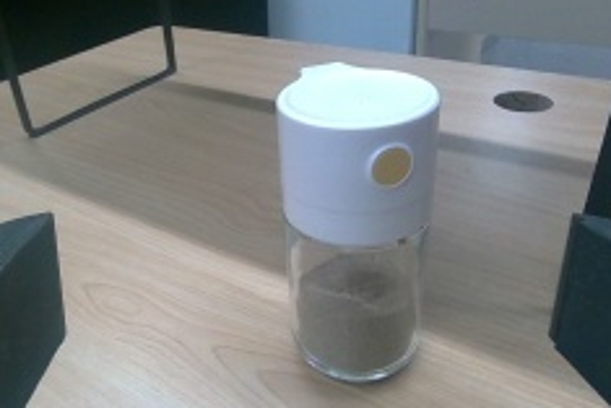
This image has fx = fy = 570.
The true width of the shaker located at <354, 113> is 5.9 cm.
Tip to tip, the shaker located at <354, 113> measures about 14.4 cm.
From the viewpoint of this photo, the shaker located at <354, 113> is 21.2 cm away.
